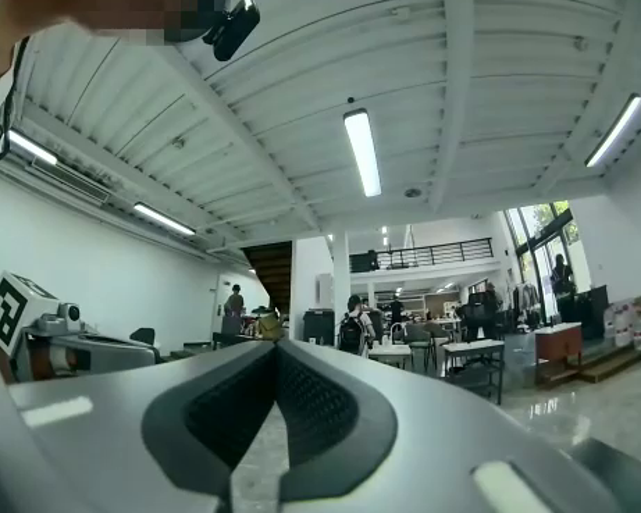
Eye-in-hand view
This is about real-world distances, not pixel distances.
**I want to know how far the spot at pixel (205, 299) is from the spot at pixel (93, 205).**
~3.43m

**Which one is more distant from the lens: the spot at pixel (353, 134) or the spot at pixel (370, 202)?**
The spot at pixel (370, 202)

**Which one is closer to the lens, the spot at pixel (134, 129) or the spot at pixel (292, 198), in this image?**
The spot at pixel (134, 129)

**camera to the spot at pixel (93, 205) distance pls**
~2.19m

**Which one is deeper in the image, the spot at pixel (148, 287) or the spot at pixel (205, 299)?**
The spot at pixel (205, 299)

